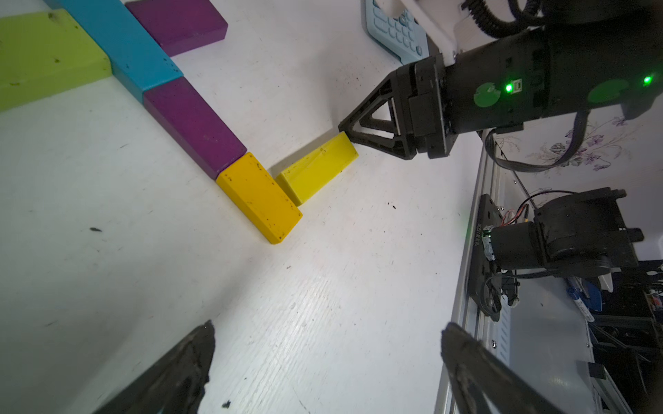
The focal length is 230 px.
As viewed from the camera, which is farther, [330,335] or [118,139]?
[330,335]

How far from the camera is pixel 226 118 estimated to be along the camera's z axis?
0.178 meters

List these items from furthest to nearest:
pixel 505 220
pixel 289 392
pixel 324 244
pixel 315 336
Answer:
pixel 505 220 → pixel 324 244 → pixel 315 336 → pixel 289 392

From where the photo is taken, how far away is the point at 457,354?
8.4cm

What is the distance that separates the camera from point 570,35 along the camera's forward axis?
5.43 inches

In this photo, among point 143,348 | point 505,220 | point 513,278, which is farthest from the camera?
point 505,220

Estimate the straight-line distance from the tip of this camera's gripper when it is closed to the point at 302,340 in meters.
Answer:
0.087

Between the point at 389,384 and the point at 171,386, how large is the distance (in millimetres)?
192

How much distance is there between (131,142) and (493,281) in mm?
433

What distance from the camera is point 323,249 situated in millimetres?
199

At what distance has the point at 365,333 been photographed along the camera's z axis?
20.3 centimetres

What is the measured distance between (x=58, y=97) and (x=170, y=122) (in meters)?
0.052

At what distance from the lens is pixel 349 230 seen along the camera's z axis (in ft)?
0.725

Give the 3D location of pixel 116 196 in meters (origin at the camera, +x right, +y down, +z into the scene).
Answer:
(-0.117, -0.004, 0.129)

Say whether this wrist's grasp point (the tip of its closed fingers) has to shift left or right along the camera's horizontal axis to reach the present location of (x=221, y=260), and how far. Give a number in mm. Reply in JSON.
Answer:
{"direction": "left", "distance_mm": 70}

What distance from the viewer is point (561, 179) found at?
548mm

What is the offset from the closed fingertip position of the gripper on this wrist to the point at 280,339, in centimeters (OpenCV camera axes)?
(-3.3, 3.7, 6.5)

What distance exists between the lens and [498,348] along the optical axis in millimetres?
323

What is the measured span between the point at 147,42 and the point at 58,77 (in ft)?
0.164

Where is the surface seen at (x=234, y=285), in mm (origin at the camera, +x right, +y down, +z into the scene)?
(-61, 50, 152)

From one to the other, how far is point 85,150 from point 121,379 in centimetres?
11.3

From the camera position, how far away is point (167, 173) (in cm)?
14.6

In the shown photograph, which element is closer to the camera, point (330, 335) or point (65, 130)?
point (65, 130)

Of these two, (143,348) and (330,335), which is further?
(330,335)

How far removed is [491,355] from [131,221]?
175 mm

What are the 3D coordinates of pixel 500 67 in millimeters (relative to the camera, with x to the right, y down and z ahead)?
(120, -89, 161)

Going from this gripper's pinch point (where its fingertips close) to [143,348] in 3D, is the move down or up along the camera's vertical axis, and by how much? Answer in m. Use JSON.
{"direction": "down", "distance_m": 0.019}
